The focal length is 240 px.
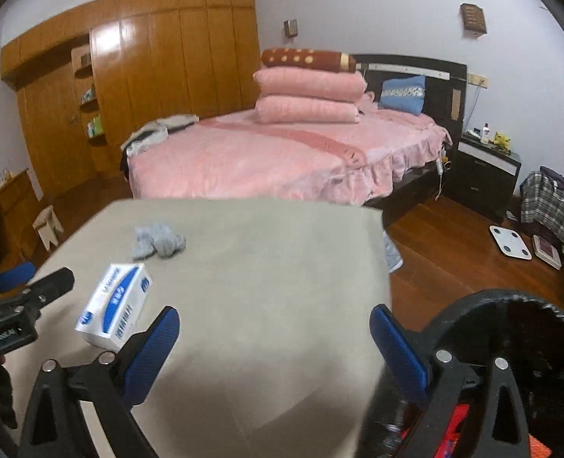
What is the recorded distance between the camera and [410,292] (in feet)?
2.671

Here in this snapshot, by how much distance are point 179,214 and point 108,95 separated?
9.391 feet

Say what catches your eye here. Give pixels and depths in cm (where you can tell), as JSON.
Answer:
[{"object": "black trash bin", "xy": [514, 362]}, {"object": "box", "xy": [113, 306], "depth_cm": 18.7}, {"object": "white scale", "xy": [511, 242]}, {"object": "plaid bag", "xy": [553, 207]}, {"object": "dark nightstand", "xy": [487, 172]}]

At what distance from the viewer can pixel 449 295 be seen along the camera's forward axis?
2.516 ft

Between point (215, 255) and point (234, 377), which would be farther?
point (215, 255)

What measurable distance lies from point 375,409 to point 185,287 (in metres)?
0.226

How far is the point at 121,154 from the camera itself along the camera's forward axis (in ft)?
7.744

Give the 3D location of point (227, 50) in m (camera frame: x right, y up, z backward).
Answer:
(-0.727, 2.503, -2.558)

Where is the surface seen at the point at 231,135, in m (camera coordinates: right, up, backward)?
(-0.249, 0.470, -1.106)

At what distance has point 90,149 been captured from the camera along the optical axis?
90.17 inches

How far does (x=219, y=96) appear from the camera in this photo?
9.370 ft

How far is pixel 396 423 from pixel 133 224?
1.530 ft

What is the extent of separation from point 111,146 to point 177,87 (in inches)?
43.57

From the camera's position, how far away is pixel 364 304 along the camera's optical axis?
0.712 ft

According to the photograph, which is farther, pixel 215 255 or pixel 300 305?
pixel 215 255

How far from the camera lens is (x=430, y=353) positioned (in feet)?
0.208

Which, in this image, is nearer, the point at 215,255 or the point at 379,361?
the point at 379,361

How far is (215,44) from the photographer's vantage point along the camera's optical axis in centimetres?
241.2
